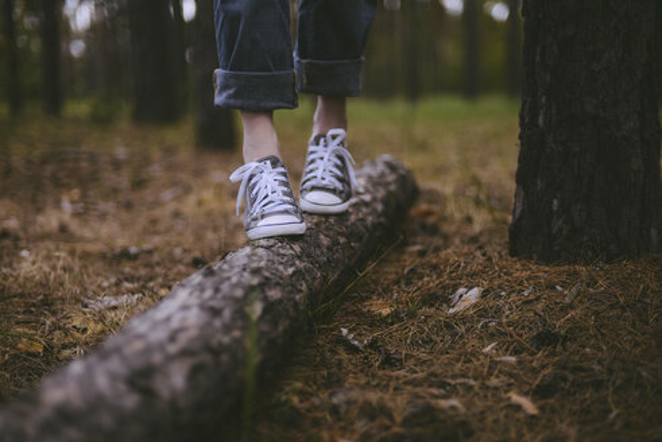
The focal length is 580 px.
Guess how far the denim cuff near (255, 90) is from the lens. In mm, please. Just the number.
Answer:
999
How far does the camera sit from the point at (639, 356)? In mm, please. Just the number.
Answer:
798
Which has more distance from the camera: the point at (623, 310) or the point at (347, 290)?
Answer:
point at (347, 290)
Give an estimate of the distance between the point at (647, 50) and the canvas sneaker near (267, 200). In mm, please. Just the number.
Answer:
673
